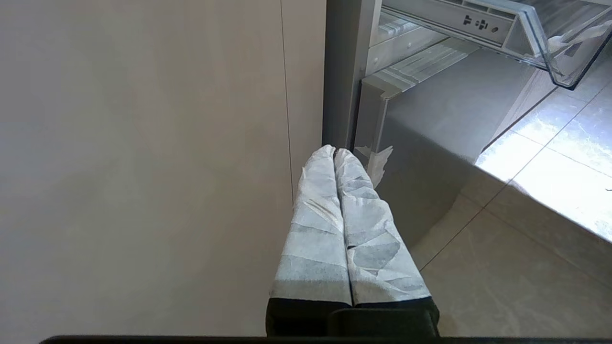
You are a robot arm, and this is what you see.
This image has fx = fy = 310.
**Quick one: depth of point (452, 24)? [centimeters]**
about 38.6 centimeters

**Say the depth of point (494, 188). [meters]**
about 1.277 meters

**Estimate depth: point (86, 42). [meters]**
about 0.235 meters

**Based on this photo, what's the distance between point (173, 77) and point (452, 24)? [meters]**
about 0.336 meters

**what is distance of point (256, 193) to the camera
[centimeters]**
about 47.5 centimeters

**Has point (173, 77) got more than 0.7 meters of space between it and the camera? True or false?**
false

